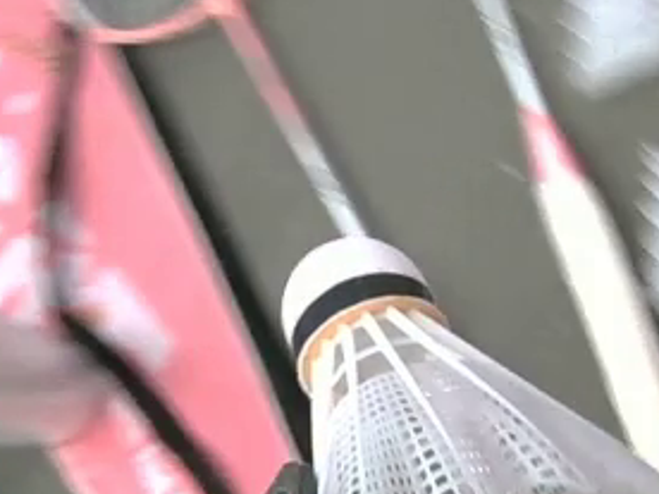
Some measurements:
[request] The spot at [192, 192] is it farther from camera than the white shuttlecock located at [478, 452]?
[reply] Yes.
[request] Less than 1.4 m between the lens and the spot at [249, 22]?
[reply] Yes.
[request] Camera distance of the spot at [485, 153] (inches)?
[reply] Approx. 18.7 in.
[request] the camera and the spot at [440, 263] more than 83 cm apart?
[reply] No.
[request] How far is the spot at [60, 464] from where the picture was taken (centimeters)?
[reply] Approx. 56.8 cm.
